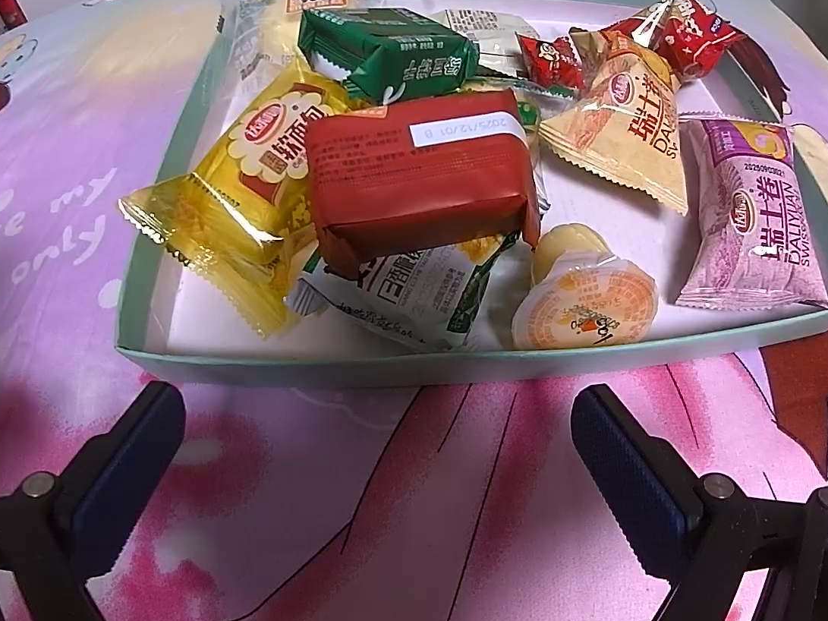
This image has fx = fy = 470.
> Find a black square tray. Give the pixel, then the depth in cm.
Not in the image
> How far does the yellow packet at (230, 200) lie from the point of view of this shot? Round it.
15 centimetres
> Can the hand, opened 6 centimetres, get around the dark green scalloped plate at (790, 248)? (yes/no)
No dark green scalloped plate visible
